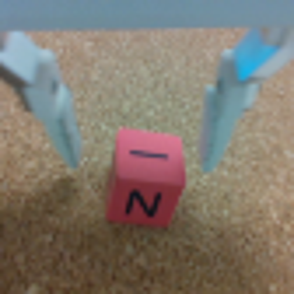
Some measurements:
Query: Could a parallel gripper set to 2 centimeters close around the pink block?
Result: No.
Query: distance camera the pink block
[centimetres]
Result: It's 17.1 centimeters away.
